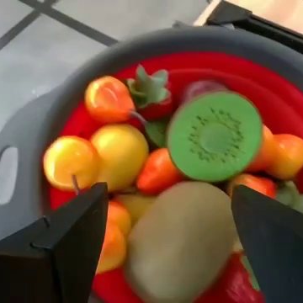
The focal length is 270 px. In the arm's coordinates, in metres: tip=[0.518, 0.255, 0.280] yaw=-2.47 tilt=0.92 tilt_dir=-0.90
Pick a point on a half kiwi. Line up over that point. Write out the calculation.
Half kiwi: pixel (214, 137)
Where the gripper would land: (168, 222)
Error right in the image: about 0.025 m
Error up in the image: about 0.041 m
Image right, in the arm's axes = (cos(yaw), sin(yaw)) = (cos(-2.47), sin(-2.47)) = (-0.783, -0.622)
Image up, in the arm's axes = (-sin(yaw), cos(yaw)) = (0.622, -0.783)
Move = error right * image right + error up * image up = 0.025 * (-0.783, -0.622) + 0.041 * (0.622, -0.783) = (0.006, -0.048) m
Target = tip + move = (0.518, 0.255) + (0.006, -0.048) = (0.524, 0.207) m
Length of the move = sqrt(0.006^2 + (-0.048)^2) = 0.048 m
Lined up before the move (within 0.02 m)? 0.048 >= 0.02, so no
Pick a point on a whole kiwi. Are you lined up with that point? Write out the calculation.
Whole kiwi: pixel (180, 231)
Where the gripper would land: (168, 222)
Error right in the image: about 0.005 m
Error up in the image: about -0.004 m
Image right, in the arm's axes = (cos(yaw), sin(yaw)) = (cos(-2.47), sin(-2.47)) = (-0.783, -0.622)
Image up, in the arm's axes = (-sin(yaw), cos(yaw)) = (0.622, -0.783)
Move = error right * image right + error up * image up = 0.005 * (-0.783, -0.622) + (-0.004) * (0.622, -0.783) = (-0.006, 0.000) m
Target = tip + move = (0.518, 0.255) + (-0.006, 0.000) = (0.512, 0.255) m
Length of the move = sqrt((-0.006)^2 + 0.000^2) = 0.006 m
Lined up (within 0.02 m)? 0.006 < 0.02, so yes
